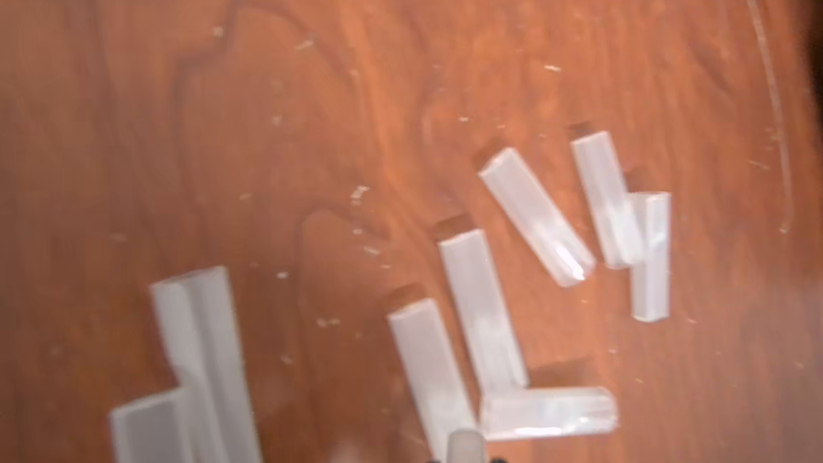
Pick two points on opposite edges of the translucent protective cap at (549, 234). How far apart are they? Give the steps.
Actual size ≈ 4.5 cm
Edge pixels: (493, 157), (582, 279)
Size in the image = √((582 − 493)² + (279 − 157)²) = 151 px
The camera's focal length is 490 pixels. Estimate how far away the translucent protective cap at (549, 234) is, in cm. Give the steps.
Distance from the camera = focal length × actual size / size in the image = 490 × 4.5 / 151 = 14.6 cm
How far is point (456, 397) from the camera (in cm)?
12.9
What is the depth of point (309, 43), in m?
0.118
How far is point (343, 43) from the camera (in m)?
0.122
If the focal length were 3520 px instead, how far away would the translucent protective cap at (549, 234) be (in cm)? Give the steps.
Distance from the camera = focal length × actual size / size in the image = 3520 × 4.5 / 151 = 104.9 cm
